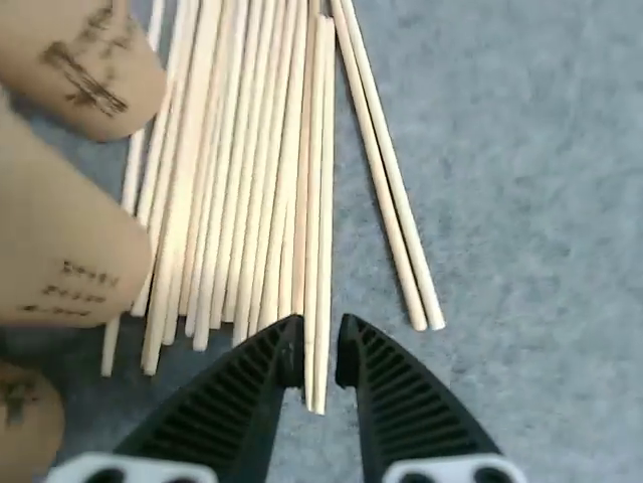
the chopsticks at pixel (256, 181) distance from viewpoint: 21.1 centimeters
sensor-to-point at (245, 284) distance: 19.6 centimeters
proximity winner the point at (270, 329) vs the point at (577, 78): The point at (270, 329)
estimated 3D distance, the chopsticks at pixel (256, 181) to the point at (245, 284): 4.9 centimeters
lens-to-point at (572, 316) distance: 19.3 centimeters
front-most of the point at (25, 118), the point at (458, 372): The point at (458, 372)
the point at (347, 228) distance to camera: 20.6 centimeters
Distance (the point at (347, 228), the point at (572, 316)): 10.3 centimeters
